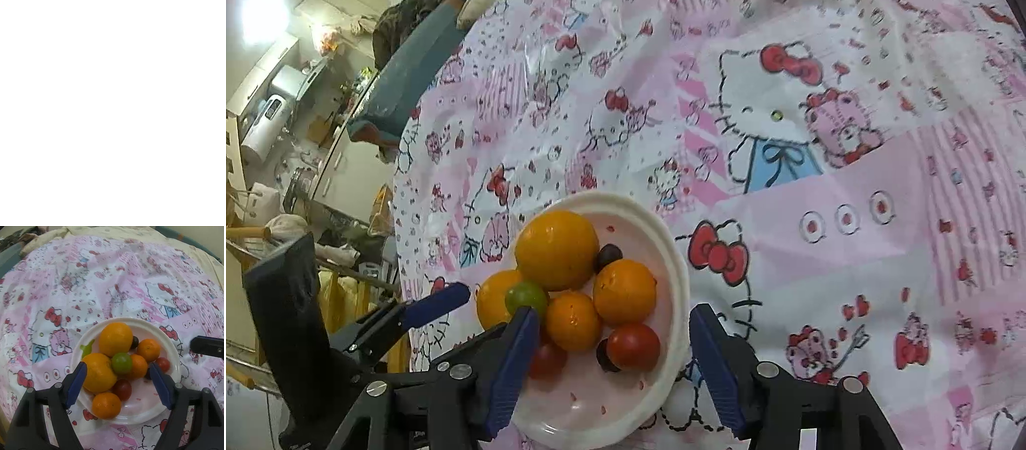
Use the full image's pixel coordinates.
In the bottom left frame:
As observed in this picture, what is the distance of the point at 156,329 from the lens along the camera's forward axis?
0.203 meters

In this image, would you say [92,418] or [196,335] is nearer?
[92,418]

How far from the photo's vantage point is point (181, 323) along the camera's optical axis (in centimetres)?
22.1

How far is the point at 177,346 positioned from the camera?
200 mm

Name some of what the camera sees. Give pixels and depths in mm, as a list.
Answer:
- pink-and-white cartoon-cat plastic cloth (100, 286): 248 mm

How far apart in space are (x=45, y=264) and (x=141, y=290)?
377mm

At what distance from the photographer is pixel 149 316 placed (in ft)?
0.755

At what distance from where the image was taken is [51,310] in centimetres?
22.0

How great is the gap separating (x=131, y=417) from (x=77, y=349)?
148 mm

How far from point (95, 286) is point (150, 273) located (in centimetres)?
19.9

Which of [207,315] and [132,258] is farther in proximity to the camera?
[132,258]

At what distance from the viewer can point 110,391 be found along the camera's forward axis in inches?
6.11

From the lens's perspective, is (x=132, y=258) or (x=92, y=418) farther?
(x=132, y=258)

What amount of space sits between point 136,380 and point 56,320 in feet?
0.672

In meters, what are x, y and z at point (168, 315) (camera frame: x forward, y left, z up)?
(0.233, -0.139, 0.057)

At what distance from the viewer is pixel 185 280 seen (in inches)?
10.33

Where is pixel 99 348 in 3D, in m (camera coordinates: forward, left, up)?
(0.172, 0.020, -0.017)

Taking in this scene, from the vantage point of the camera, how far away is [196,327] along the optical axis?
0.216 metres
